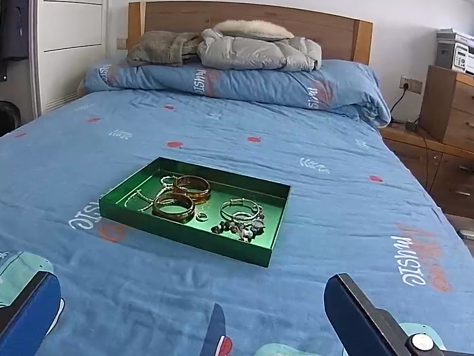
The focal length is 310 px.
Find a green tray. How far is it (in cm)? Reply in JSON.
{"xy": [185, 234], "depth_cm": 47.2}
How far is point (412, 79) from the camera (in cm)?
158.3
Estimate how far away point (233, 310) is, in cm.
36.5
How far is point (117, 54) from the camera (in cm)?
209.0
